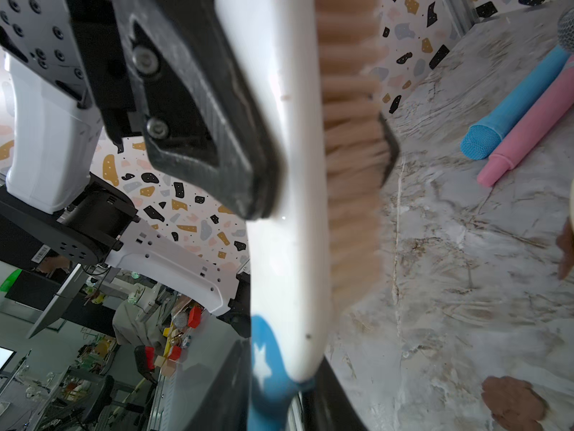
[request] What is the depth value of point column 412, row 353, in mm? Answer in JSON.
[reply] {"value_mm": 317}
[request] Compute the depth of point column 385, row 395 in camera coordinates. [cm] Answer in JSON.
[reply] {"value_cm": 31.2}
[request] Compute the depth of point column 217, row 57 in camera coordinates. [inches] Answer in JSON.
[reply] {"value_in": 2.0}
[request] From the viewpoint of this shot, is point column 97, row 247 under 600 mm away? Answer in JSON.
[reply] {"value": true}
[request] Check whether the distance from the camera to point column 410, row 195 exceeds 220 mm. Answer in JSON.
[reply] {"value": true}
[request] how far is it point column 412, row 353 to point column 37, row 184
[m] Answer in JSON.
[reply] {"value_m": 0.477}
